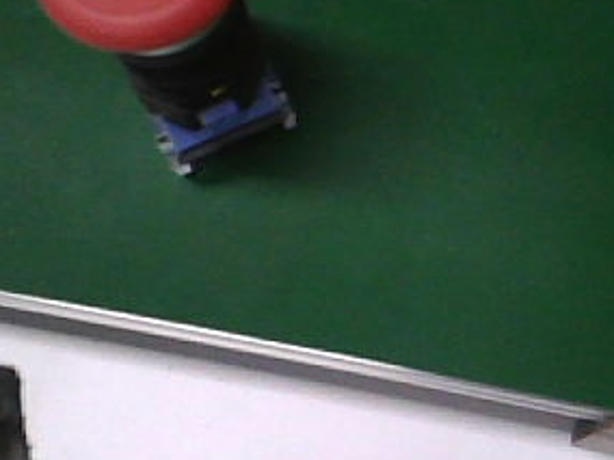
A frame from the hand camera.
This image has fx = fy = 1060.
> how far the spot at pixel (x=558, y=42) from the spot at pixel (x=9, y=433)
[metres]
approximately 0.177 m
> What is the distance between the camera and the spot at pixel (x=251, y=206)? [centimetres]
approximately 24.4 cm
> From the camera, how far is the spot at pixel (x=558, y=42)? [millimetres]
approximately 246 mm
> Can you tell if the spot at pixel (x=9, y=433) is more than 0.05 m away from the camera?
yes
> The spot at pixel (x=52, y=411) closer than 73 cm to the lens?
yes
